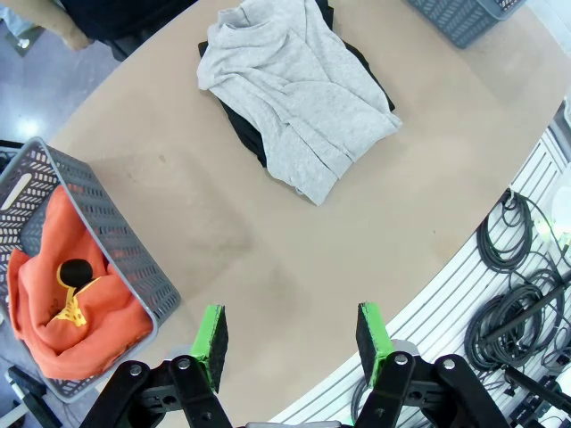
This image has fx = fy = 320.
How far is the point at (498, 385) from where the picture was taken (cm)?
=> ~57.7 cm
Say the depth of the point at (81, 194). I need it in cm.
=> ~36.0 cm
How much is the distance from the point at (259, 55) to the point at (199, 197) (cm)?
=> ~21.4 cm
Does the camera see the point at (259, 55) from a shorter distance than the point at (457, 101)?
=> yes
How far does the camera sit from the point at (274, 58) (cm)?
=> ~39.8 cm
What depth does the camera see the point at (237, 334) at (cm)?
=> ~44.6 cm
